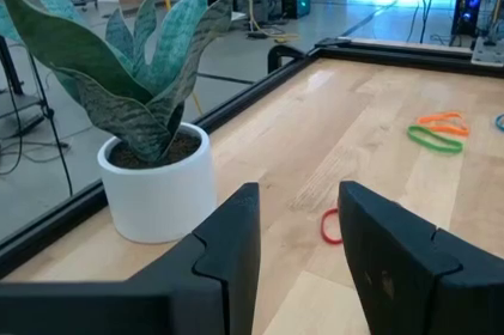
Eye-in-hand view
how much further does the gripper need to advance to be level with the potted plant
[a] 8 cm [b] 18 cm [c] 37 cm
b
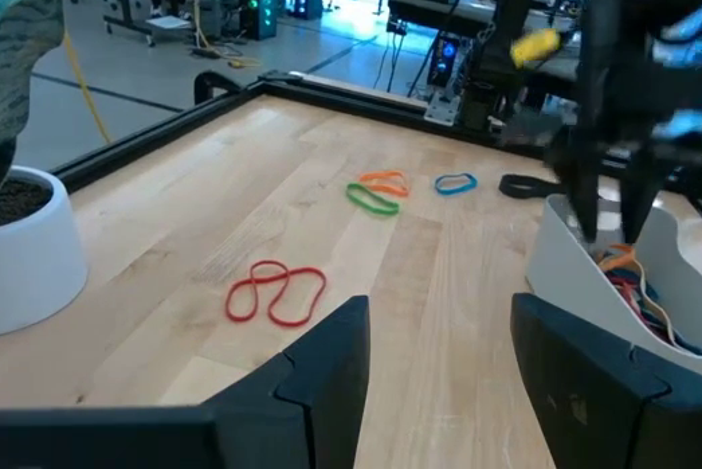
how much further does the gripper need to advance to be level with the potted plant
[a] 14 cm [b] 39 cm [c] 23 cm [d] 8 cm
a
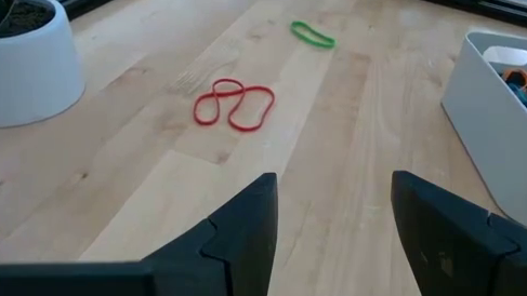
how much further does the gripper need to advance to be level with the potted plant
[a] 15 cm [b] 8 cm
a
